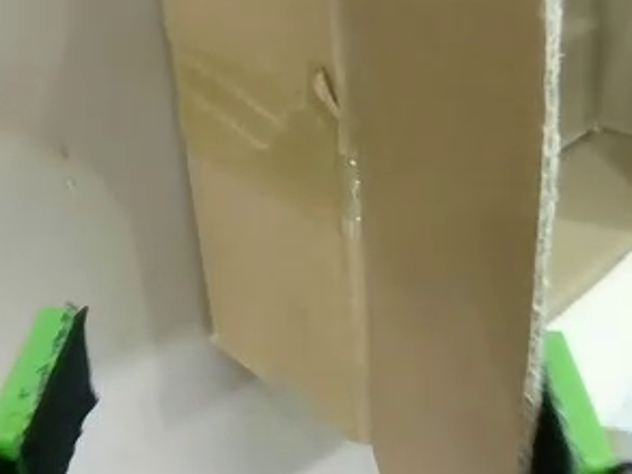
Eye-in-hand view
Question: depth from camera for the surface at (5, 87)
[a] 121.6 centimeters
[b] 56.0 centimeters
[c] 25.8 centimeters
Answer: [c] 25.8 centimeters

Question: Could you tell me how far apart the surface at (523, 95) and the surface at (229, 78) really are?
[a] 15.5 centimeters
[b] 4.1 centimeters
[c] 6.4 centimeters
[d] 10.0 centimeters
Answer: [a] 15.5 centimeters

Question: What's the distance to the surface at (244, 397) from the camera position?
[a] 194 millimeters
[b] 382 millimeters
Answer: [b] 382 millimeters

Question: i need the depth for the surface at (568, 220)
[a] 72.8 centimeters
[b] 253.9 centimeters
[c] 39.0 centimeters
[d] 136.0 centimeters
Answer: [c] 39.0 centimeters

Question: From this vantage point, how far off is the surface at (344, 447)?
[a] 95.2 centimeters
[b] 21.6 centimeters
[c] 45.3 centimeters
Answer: [c] 45.3 centimeters

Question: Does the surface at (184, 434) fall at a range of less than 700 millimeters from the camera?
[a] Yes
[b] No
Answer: [a] Yes

